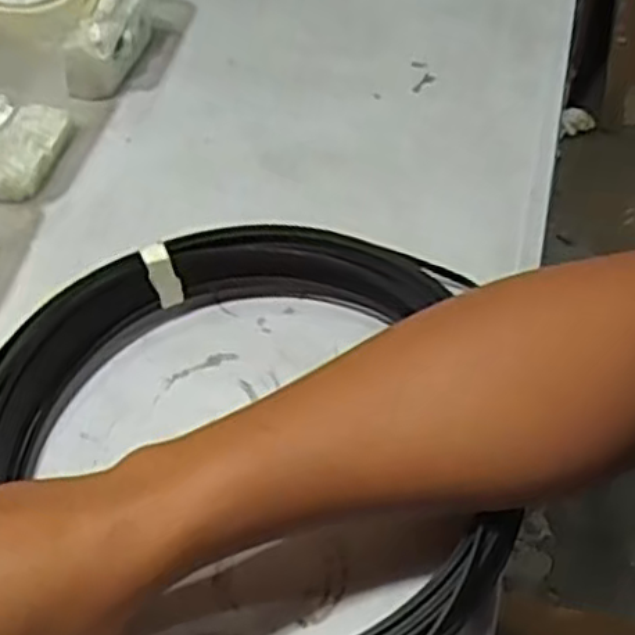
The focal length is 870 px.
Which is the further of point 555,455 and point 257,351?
point 257,351

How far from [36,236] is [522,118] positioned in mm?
340

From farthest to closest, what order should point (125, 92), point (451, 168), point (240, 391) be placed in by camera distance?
1. point (125, 92)
2. point (451, 168)
3. point (240, 391)

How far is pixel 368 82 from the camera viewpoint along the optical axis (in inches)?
26.89

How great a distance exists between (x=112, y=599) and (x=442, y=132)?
427mm

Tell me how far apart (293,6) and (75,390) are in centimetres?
40.4

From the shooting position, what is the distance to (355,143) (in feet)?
2.089

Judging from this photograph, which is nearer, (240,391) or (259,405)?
(259,405)

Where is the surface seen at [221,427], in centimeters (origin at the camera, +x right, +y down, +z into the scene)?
(-4.0, 4.6, 35.6)

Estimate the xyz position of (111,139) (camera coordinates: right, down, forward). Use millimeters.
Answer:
(-149, -126, 657)

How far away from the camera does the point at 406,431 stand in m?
0.340

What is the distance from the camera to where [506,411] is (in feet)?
1.114

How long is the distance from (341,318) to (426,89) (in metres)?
0.220

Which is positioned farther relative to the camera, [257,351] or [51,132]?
[51,132]

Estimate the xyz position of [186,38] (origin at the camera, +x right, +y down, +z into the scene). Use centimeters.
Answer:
(-10.4, -21.7, 73.0)

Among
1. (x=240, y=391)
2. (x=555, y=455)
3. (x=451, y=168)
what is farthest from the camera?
(x=451, y=168)

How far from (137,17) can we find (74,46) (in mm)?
74

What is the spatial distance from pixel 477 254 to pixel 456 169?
72mm

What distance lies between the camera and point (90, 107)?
67.9cm

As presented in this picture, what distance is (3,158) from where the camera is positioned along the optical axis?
607 mm

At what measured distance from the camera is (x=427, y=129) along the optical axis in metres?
0.635

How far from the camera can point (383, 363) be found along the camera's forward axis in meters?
0.357

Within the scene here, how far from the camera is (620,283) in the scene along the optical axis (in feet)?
1.173
